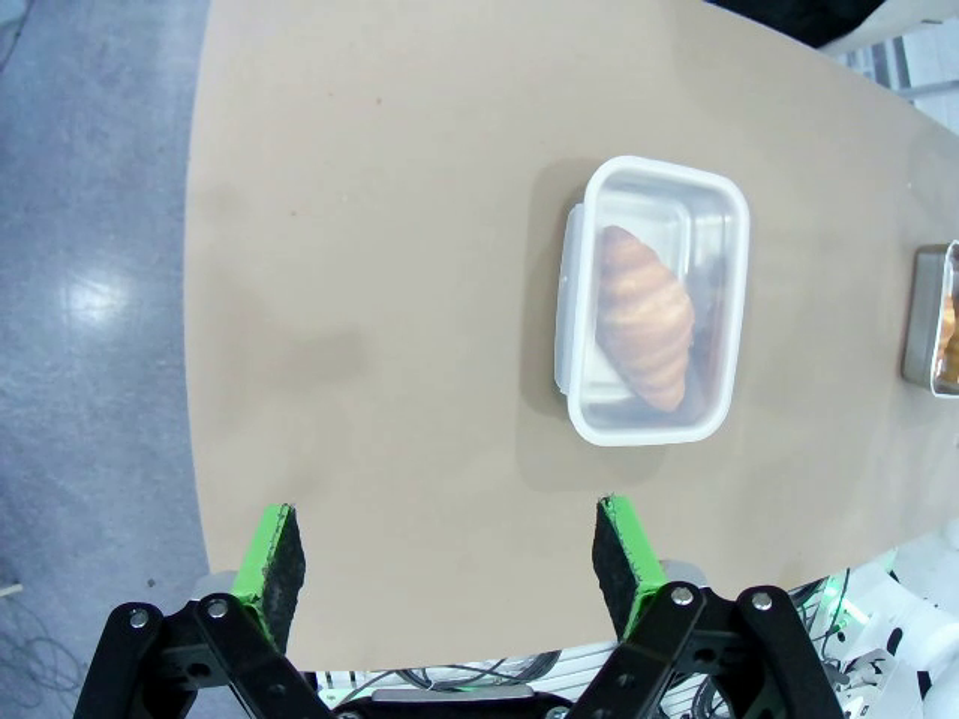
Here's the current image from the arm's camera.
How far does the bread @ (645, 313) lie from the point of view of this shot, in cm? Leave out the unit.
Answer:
41.4
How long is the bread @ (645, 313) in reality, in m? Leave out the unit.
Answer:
0.122
